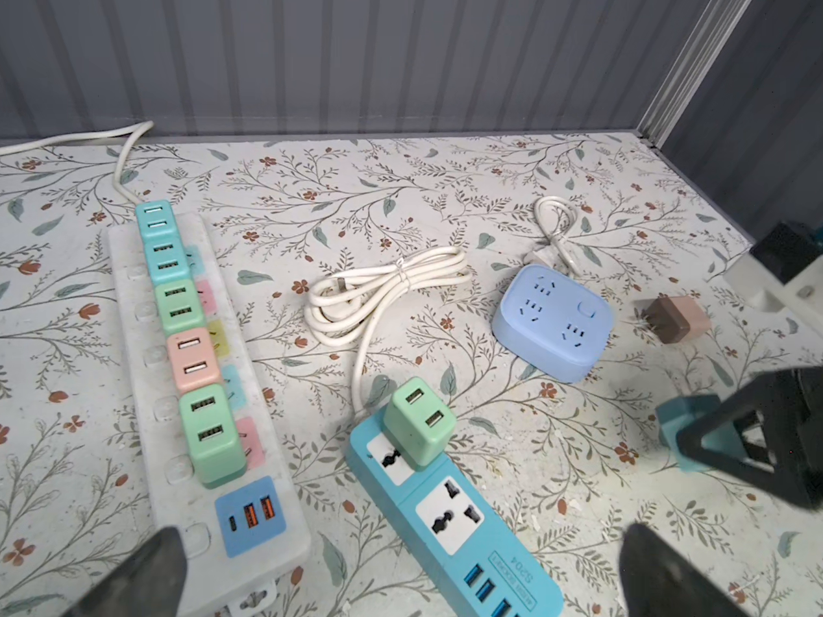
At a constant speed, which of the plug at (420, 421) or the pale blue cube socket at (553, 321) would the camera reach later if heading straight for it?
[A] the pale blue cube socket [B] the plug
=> A
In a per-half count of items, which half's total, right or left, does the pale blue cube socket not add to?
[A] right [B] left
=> B
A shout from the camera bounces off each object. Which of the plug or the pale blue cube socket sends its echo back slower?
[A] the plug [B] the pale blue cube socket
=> B
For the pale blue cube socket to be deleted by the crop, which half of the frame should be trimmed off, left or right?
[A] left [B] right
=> B
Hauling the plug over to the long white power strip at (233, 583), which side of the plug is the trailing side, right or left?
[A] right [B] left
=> A
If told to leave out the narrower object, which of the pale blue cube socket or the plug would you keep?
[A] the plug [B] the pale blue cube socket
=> B
